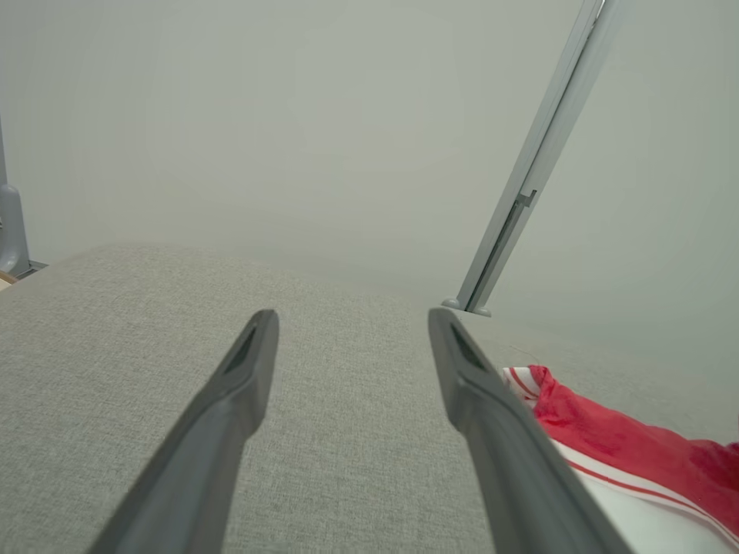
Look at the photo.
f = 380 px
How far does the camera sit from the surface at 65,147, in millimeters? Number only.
702
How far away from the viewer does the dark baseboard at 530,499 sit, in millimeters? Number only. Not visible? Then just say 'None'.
None
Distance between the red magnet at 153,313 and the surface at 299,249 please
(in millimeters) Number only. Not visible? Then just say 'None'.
None
